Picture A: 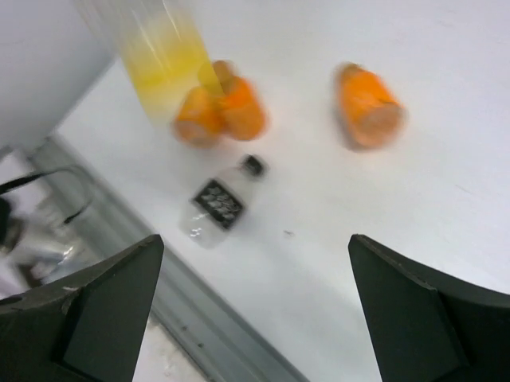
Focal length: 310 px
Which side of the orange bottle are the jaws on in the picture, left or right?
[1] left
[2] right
[1]
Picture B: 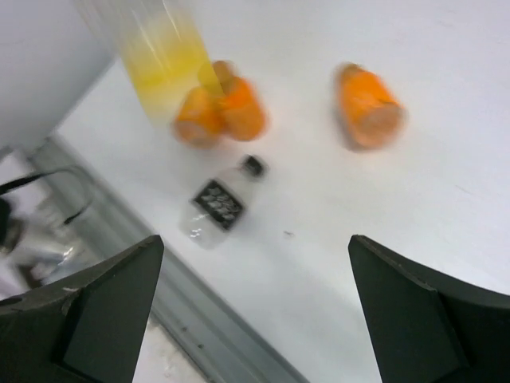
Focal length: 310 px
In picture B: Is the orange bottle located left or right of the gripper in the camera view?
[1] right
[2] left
[1]
